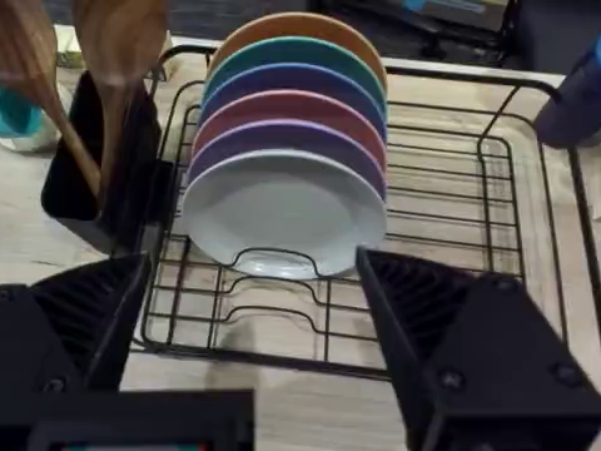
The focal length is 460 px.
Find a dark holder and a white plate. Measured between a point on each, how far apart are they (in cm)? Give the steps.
Dark holder: pixel (107, 224), depth ≈ 37.2 cm
White plate: pixel (282, 199), depth ≈ 39.2 cm
Gap in the image plane ≈ 14.5 cm
Depth gap = 39.2 - 37.2 = 2.0 cm
Total distance = sqrt(gap in the image plane^2 + depth gap^2) = sqrt(14.5^2 + 2.0^2) = 14.6 cm
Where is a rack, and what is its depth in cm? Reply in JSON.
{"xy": [485, 217], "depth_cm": 49.1}
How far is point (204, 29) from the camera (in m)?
1.73
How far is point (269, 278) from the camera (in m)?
0.47
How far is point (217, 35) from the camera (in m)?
1.71
